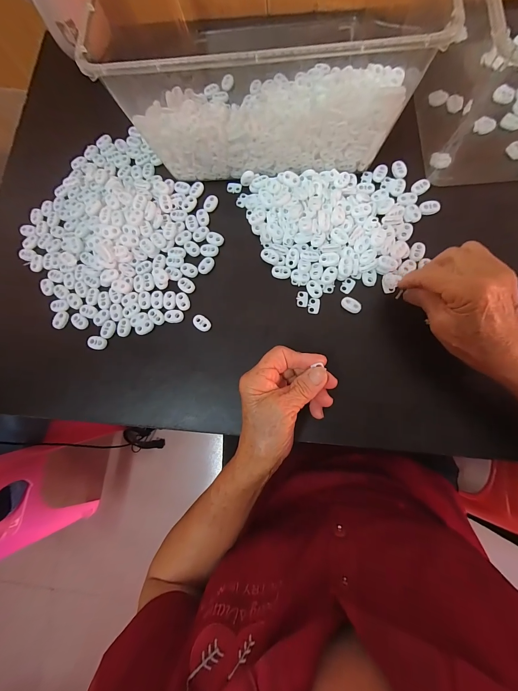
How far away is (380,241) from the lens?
0.306m

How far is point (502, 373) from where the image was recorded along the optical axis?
223mm

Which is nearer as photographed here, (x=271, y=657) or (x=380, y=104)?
(x=271, y=657)

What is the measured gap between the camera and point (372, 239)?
307mm

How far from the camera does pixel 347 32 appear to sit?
39.5 centimetres

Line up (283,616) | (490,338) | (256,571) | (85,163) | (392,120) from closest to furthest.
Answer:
(283,616), (490,338), (256,571), (392,120), (85,163)

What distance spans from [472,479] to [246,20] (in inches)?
49.71

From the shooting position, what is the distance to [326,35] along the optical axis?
1.320 feet

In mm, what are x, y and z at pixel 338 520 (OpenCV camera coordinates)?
(77, 168, 263)

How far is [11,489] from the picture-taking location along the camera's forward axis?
699 millimetres

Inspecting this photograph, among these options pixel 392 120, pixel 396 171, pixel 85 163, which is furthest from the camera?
pixel 85 163

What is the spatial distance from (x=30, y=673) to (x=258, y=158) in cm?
209.7

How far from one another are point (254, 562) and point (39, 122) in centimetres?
69.4

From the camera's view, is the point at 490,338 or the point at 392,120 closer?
the point at 490,338

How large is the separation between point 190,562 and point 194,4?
0.739 meters

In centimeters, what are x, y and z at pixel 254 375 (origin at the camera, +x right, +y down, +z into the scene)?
(-0.4, 2.6, 24.3)

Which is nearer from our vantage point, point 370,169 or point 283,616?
point 283,616

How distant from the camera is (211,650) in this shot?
0.194 metres

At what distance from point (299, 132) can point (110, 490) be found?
130.1 cm

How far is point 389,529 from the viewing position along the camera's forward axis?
24.4 centimetres

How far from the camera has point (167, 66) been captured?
0.214m

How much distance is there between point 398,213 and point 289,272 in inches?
5.62

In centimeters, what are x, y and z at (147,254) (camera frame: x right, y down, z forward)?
(-13.8, -11.3, 34.1)
